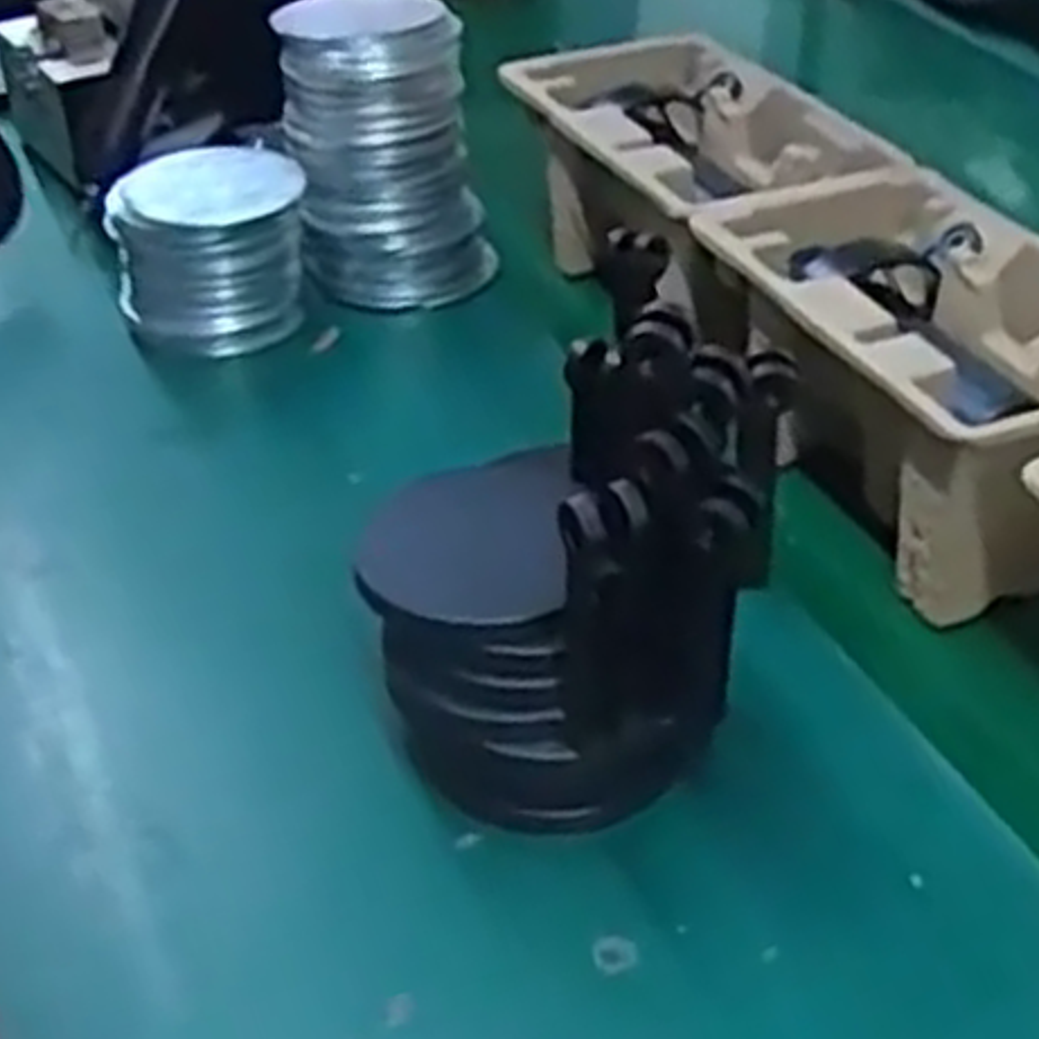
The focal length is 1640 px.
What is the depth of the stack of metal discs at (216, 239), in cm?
88.9
